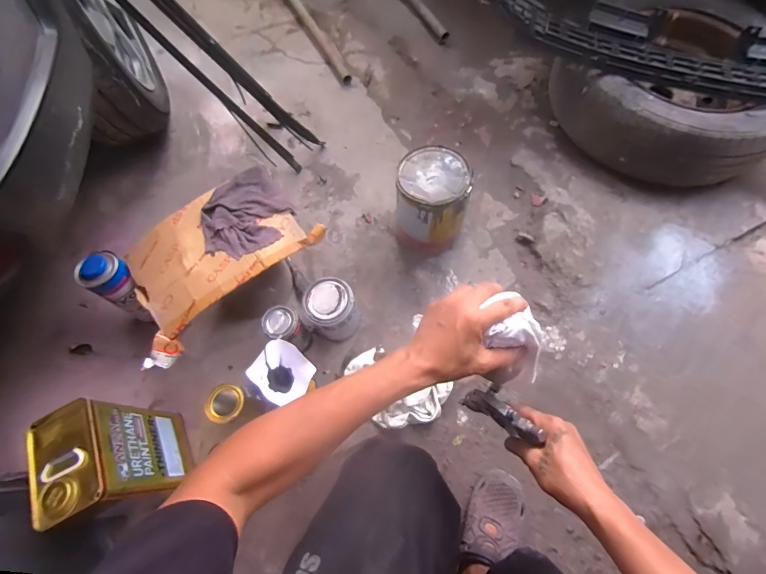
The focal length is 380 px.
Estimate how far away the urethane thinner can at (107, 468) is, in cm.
69.0
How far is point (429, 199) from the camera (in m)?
0.818
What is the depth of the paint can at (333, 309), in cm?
83.8
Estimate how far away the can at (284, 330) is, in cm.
81.9
